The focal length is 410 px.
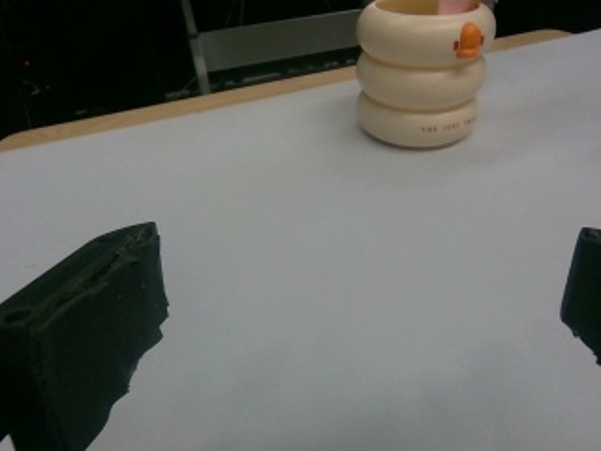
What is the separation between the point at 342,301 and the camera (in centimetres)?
21.2

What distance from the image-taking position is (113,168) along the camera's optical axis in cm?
33.9

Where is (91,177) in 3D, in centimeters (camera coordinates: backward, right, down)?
(-33.1, -16.4, -3.8)

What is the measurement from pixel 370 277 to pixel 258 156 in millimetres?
160

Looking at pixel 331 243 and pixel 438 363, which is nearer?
pixel 438 363

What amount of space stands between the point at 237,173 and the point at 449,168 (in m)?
0.162

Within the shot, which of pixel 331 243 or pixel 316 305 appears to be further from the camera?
pixel 331 243

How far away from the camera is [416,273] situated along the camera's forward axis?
0.222 metres

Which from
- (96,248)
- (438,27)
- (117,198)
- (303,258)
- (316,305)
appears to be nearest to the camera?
(96,248)

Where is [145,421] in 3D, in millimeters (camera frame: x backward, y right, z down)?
(-172, -64, 81)

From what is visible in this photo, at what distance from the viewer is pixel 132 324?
0.074 m

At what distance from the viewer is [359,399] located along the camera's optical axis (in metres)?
0.170

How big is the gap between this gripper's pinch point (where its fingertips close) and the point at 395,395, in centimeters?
9.0

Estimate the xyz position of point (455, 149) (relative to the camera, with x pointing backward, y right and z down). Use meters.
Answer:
(-0.324, 0.126, -0.062)

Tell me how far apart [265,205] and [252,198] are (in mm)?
14

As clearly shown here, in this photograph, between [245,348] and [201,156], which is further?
[201,156]

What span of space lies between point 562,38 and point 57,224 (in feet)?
2.088

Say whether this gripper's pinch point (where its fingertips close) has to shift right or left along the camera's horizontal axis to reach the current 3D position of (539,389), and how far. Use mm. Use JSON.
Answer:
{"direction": "right", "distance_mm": 85}

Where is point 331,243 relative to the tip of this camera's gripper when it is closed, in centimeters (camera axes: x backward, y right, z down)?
(-13.5, 0.3, 0.3)

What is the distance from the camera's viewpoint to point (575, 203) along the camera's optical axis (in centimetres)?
25.8

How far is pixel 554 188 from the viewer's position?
273 millimetres

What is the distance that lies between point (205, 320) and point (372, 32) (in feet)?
0.749

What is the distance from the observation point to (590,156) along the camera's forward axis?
0.301 m

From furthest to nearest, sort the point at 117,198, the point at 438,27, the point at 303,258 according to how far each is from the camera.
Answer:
the point at 117,198, the point at 438,27, the point at 303,258

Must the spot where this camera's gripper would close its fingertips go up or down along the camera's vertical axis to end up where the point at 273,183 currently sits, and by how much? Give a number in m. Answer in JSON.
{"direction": "up", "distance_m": 0.039}

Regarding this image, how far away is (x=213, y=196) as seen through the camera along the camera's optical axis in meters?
0.296

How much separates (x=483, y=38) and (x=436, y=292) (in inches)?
7.27
